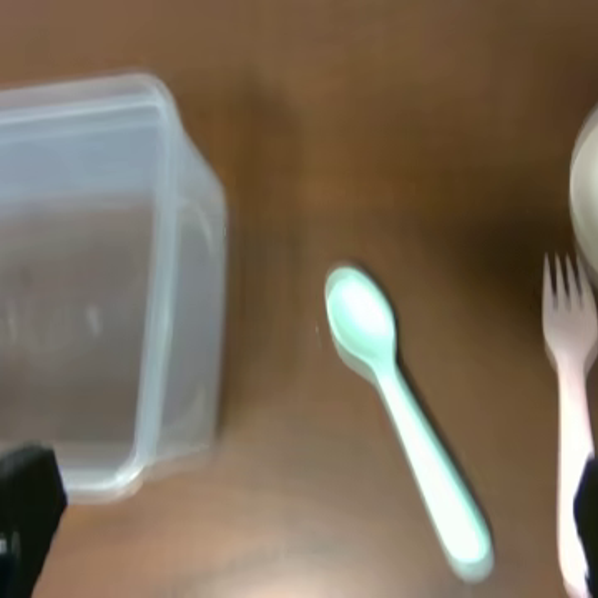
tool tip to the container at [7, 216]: 14.2 in
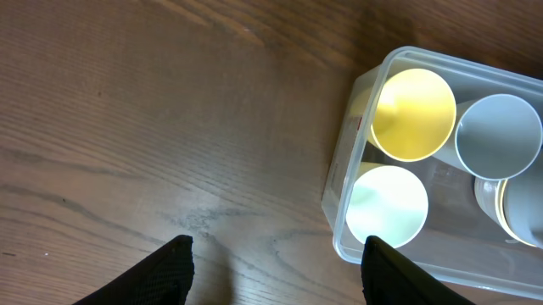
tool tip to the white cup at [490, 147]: 11.1 in
